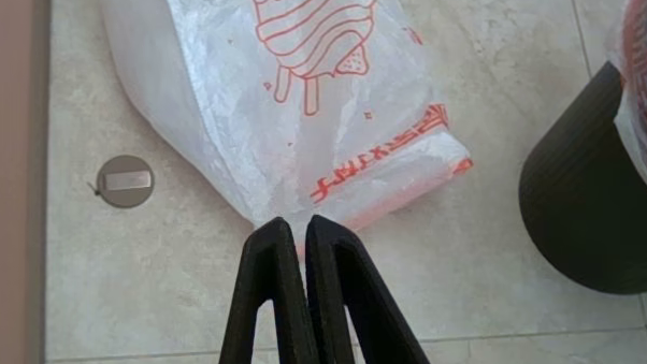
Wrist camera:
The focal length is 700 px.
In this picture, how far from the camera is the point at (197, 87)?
65.9 centimeters
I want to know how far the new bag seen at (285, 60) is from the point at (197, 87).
9.5 centimeters
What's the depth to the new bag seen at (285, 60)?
70.1 centimeters
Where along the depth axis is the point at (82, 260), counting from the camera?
66.7 centimeters
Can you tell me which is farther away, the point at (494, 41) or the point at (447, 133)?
The point at (494, 41)
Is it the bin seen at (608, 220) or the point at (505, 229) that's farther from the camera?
The point at (505, 229)
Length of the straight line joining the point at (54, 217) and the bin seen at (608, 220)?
51.6 centimeters
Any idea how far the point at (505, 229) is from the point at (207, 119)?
33.8 centimeters
